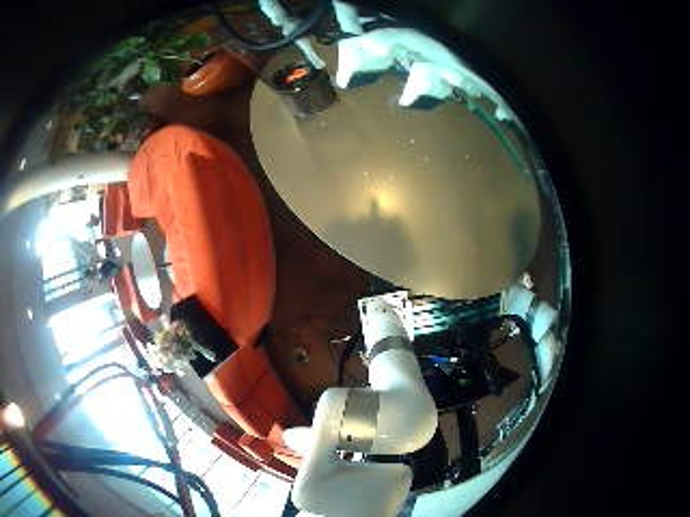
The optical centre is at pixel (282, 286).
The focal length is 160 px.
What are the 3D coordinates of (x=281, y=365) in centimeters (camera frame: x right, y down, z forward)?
(0.1, 79.6, 153.0)

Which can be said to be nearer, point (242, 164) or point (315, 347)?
point (242, 164)

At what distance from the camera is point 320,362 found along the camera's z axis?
1.316 m

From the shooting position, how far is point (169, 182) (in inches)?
37.12

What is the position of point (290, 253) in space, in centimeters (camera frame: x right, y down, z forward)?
(6.2, -24.0, 113.5)

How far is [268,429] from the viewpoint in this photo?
1.234 metres

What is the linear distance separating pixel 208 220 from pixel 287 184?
0.470 metres

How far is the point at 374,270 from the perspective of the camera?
0.979 feet

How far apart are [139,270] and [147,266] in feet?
1.147

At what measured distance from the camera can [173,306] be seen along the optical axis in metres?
0.729

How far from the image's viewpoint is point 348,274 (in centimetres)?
99.7

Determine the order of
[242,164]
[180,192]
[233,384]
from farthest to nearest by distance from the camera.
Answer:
[233,384] → [242,164] → [180,192]

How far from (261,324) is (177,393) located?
13.100 ft

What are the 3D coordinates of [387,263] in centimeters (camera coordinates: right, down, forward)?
(20.8, -4.5, 28.2)

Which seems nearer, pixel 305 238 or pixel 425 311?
pixel 425 311

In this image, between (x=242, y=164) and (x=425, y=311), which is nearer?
(x=425, y=311)

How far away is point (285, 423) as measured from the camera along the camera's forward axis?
139.0 centimetres

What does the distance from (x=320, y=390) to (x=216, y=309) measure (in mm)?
1360

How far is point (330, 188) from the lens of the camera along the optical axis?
28.5cm

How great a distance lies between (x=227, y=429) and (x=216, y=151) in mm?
4627

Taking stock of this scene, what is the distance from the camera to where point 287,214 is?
105.3 cm

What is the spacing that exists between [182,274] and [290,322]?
0.964 m

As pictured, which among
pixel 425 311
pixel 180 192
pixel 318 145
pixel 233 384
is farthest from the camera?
pixel 233 384
